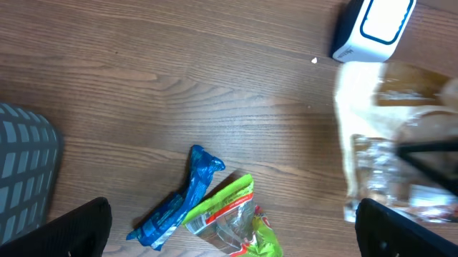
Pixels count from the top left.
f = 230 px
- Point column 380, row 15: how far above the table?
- 0.075 meters.
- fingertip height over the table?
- 0.304 meters.
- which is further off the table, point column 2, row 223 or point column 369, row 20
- Point column 2, row 223.
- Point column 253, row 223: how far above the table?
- 0.054 meters.
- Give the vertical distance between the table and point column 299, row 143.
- 0.000 meters.
